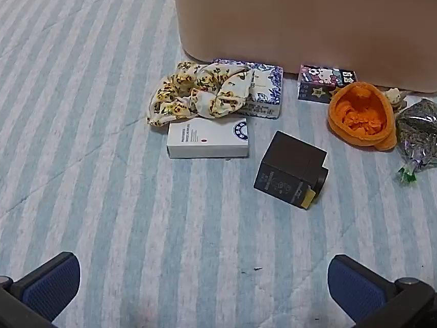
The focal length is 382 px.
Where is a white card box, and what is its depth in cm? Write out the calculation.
Position in the image: (208, 138)
Edges: (167, 138), (247, 138)
Size in the image = 247 − 167 = 80 px
Actual size ≈ 5.9 cm
Depth = focal length × actual size / size in the image = 382 × 5.9 / 80 = 28.2 cm
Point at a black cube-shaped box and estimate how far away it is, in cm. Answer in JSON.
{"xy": [289, 168], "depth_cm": 24.6}
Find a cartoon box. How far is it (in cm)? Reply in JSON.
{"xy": [324, 82], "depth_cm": 30.4}
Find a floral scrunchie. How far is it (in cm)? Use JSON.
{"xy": [199, 92], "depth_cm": 28.7}
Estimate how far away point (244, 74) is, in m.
0.282
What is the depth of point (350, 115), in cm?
29.5
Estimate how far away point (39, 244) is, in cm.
24.2
